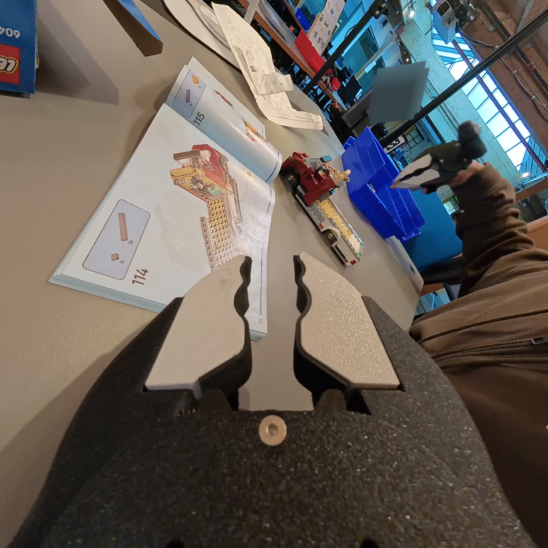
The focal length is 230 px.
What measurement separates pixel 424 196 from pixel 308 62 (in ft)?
6.601

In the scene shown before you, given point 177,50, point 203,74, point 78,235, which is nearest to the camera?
point 78,235

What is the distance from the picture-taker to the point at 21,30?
111 millimetres

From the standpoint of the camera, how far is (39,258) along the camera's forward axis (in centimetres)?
10.8

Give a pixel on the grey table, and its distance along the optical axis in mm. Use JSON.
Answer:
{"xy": [59, 326], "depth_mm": 102}

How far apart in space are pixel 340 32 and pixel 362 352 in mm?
6606

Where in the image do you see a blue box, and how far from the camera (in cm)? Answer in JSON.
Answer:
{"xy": [17, 47], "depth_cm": 11.5}

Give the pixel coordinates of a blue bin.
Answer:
(382,189)

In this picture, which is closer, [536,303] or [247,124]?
[247,124]

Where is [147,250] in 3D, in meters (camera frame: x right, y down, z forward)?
(-0.079, -0.015, 0.143)

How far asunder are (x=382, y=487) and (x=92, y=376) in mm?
118

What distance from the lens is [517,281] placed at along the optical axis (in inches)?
14.31

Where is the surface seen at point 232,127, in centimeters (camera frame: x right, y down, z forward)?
(-4.3, -14.9, 23.4)

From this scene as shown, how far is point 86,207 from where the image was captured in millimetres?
132

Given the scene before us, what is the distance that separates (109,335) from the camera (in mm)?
113

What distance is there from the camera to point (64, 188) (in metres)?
0.128

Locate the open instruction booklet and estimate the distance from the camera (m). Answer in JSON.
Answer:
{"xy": [154, 213], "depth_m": 0.157}

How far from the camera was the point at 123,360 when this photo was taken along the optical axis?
0.225 ft

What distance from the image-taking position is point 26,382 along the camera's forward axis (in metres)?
0.089

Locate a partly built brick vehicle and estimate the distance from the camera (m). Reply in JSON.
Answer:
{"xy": [320, 195], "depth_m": 0.330}

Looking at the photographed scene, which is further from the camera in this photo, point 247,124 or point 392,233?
point 392,233

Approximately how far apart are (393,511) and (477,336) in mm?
381
